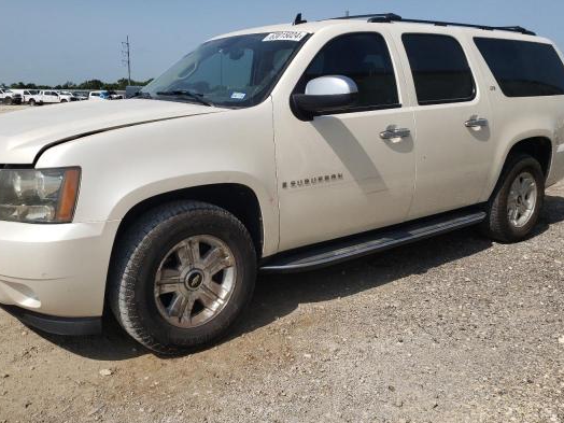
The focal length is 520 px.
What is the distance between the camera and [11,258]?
2.60m

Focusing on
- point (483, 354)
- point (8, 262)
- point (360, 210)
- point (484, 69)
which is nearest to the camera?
point (8, 262)

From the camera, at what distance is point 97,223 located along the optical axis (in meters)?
2.65

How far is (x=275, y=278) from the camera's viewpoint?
174 inches

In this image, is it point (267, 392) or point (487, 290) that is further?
point (487, 290)

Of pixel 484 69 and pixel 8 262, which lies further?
pixel 484 69

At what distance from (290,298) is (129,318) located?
143cm

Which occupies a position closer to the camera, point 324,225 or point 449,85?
point 324,225

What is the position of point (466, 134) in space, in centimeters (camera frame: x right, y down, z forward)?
(152, -64, 437)

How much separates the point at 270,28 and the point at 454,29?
5.56 ft

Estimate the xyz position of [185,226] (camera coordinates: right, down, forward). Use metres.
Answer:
(-0.54, 0.08, 2.92)

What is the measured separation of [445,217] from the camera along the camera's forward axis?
4.63 meters

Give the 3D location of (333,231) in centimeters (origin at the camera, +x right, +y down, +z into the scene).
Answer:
(36, 14, 370)

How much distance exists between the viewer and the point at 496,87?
4.69 m

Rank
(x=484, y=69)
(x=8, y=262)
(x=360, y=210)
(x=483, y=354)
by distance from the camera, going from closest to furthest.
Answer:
(x=8, y=262) < (x=483, y=354) < (x=360, y=210) < (x=484, y=69)

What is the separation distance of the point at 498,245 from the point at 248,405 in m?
3.48

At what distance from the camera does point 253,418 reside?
2569 millimetres

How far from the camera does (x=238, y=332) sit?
3.44 metres

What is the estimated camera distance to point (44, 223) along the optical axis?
8.55ft

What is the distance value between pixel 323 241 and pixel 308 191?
0.48m

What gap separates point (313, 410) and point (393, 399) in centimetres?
43

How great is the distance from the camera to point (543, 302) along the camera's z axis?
392 cm

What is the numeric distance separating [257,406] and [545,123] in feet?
13.4
